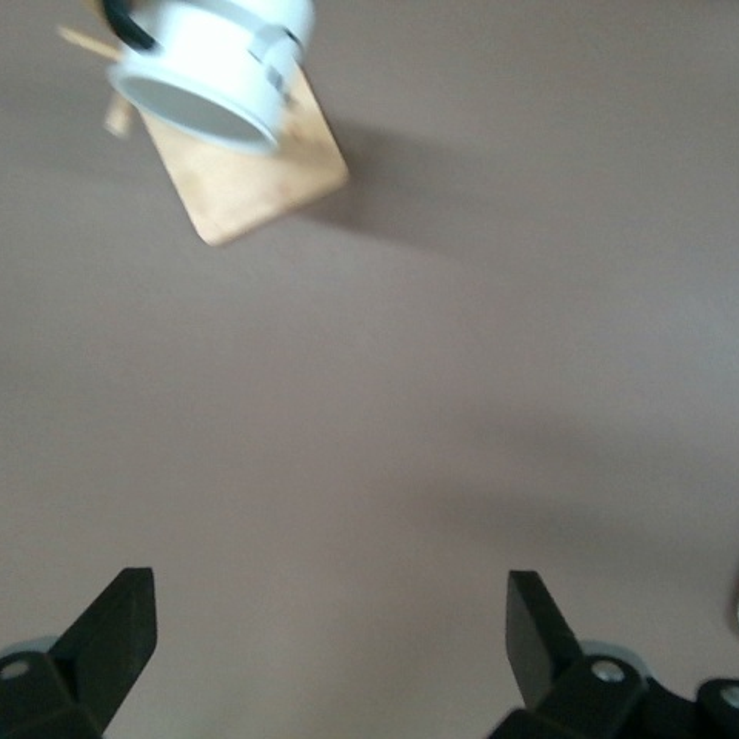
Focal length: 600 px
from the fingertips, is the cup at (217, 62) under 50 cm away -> Yes.
